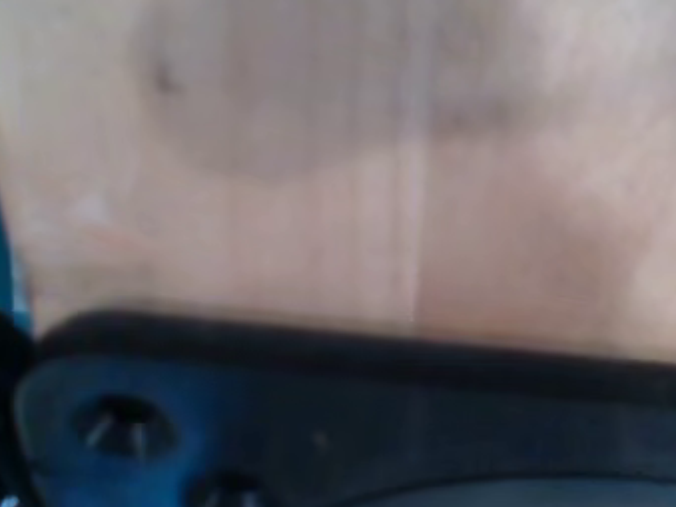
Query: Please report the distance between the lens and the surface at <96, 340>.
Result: 0.136 m
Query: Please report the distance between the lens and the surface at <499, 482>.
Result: 0.132 m
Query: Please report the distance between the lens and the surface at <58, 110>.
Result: 0.116 m
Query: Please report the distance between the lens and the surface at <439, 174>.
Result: 0.116 m
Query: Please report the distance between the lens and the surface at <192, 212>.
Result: 0.123 m
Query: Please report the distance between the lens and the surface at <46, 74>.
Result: 0.113 m
